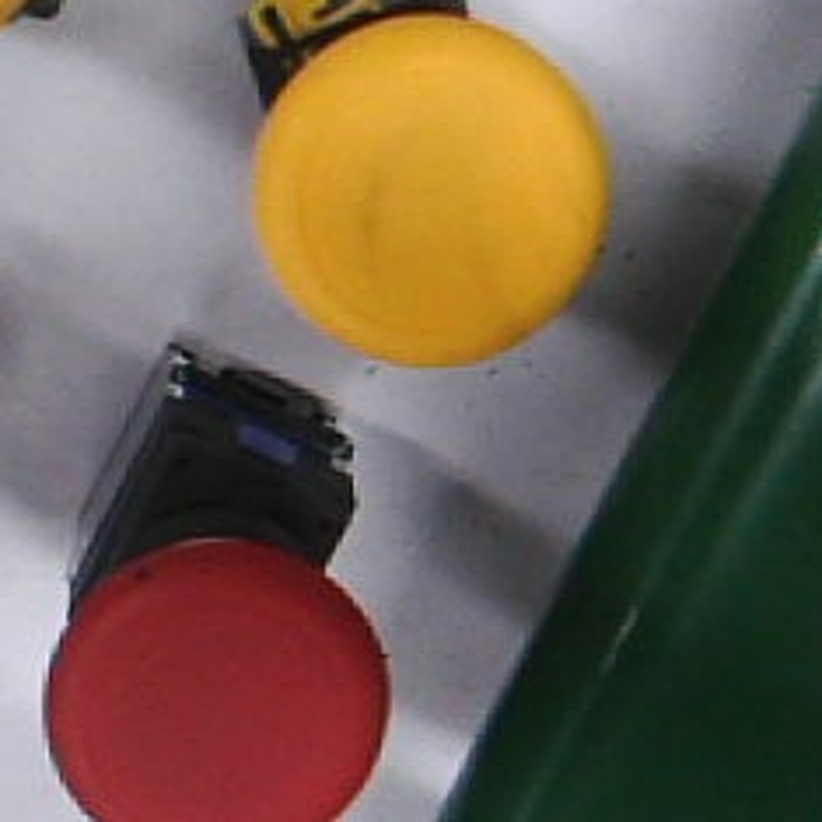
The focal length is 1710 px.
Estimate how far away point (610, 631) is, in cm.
20.2
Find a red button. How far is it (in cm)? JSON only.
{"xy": [218, 676], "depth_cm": 18.9}
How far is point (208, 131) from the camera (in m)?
0.252
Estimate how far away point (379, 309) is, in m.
0.183
